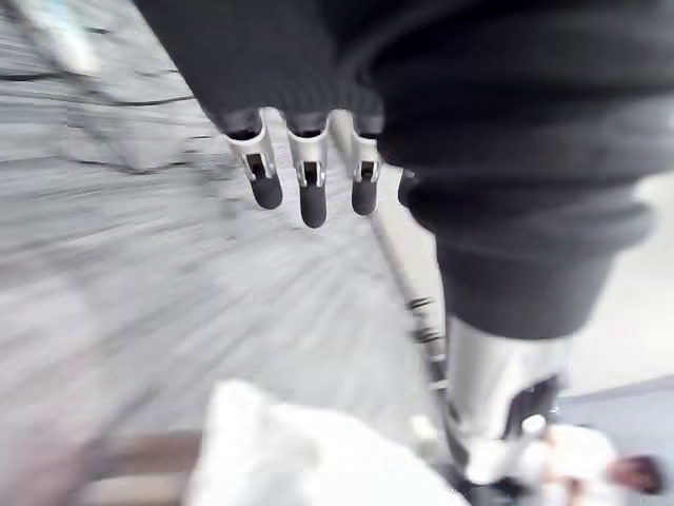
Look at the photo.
The depth of pixel 345,103 is 82 millimetres.
Of pixel 477,259 and pixel 502,443, the shallower in depth is pixel 477,259.
Pixel 483,414 has a depth from the camera of 147 millimetres.
Going straight from pixel 483,414 to pixel 412,175 covers 124 millimetres.
The distance from the camera to pixel 302,32 is 64 millimetres.
The distance between the camera and pixel 482,231 comes out to 63 millimetres.
In this image, the depth of pixel 412,175 is roughly 76 millimetres.
The real-world distance between pixel 502,443 and pixel 345,103 is approximately 178 millimetres.
